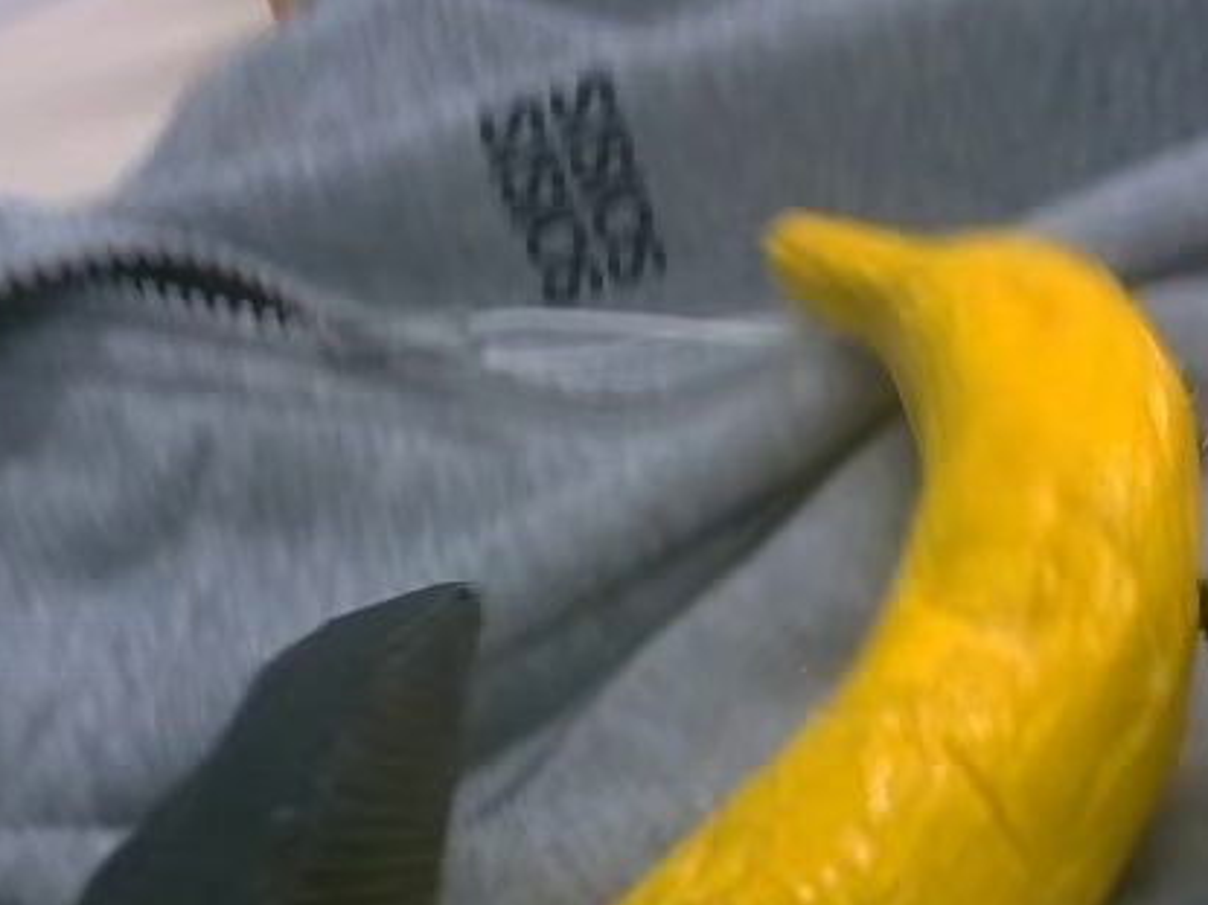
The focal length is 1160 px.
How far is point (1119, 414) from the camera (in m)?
0.10
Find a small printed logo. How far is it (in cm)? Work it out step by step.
Location: (560, 184)
Opposite edges: (539, 91), (607, 295)
Apparent span = sqrt((607 - 539)^2 + (295 - 91)^2) = 215 px
Actual span: about 3.1 cm
Distance = focal length * actual span / apparent span = 1160 * 3.1 / 215 = 16.7 cm
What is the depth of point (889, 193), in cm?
16.9
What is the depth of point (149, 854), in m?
0.06
